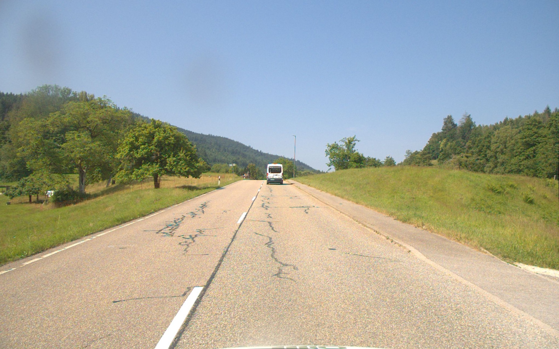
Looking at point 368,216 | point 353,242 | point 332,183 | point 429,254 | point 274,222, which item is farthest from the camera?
point 332,183

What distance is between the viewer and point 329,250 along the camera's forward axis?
9629 millimetres

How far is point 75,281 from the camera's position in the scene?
7172 mm

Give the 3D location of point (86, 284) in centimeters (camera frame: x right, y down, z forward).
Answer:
(-291, 160, 695)

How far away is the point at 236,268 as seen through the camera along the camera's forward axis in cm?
772

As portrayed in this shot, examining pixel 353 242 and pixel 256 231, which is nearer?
pixel 353 242

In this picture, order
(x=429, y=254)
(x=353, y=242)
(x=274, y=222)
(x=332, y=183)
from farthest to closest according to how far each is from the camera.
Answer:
1. (x=332, y=183)
2. (x=274, y=222)
3. (x=353, y=242)
4. (x=429, y=254)

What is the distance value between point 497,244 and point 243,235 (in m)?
5.86

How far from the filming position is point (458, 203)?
22.3 metres

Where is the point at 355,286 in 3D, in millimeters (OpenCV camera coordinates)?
(997, 1528, 6565)

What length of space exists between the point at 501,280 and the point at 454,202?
16037 millimetres

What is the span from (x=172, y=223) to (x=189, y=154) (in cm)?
2692

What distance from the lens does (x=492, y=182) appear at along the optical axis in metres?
32.6

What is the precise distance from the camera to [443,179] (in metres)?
29.3

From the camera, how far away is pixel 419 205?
69.2 ft

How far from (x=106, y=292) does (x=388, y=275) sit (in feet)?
13.6

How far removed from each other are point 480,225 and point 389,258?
18.9ft

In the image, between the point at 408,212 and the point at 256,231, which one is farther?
the point at 408,212

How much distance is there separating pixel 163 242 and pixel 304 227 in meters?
4.33

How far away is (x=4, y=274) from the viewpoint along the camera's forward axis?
7.86m

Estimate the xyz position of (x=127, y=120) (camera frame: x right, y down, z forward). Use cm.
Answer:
(-1947, -608, 5835)

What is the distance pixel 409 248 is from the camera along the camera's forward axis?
9777 millimetres

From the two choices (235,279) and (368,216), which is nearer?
(235,279)
